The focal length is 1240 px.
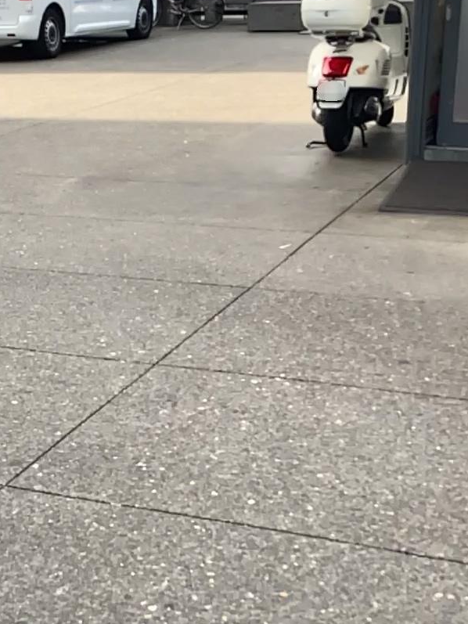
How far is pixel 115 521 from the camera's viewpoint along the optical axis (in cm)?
319

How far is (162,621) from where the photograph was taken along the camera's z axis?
273cm

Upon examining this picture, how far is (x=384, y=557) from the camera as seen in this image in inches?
119

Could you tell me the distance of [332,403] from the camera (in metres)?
3.98

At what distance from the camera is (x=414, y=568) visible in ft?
9.74

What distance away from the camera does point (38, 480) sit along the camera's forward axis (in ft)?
11.2
